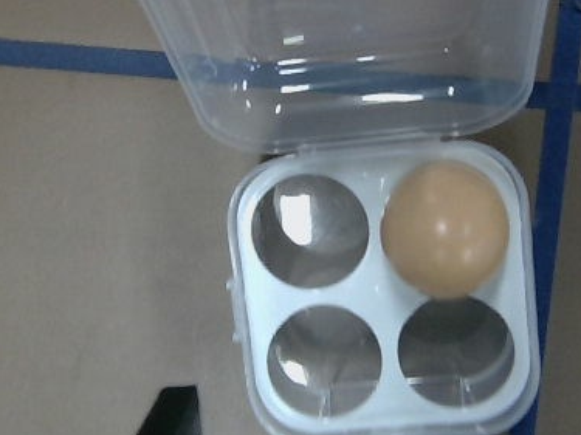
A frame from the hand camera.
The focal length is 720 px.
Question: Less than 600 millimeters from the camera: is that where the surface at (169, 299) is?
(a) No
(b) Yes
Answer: (b)

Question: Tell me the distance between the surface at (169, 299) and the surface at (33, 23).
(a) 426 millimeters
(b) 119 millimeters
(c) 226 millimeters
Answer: (b)

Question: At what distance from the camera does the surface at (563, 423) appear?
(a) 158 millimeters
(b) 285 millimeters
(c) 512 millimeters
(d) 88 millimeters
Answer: (b)

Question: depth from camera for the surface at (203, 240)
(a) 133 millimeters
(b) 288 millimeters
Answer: (b)

